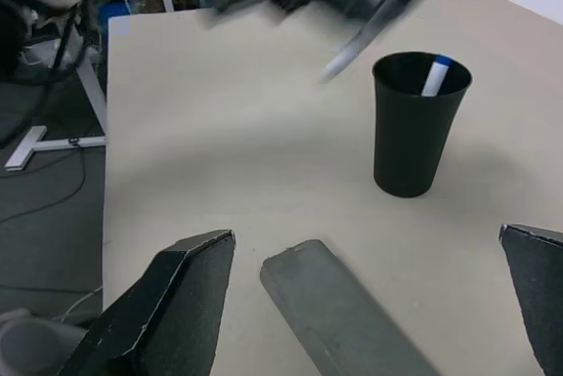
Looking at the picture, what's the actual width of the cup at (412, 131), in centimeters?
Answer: 6.6 cm.
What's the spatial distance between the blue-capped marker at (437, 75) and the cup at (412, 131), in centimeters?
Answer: 5.1 cm.
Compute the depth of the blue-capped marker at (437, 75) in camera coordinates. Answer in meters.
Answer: 0.330 m.
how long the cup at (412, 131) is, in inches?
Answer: 4.8 in.
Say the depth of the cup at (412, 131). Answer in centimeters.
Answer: 33.1 cm.
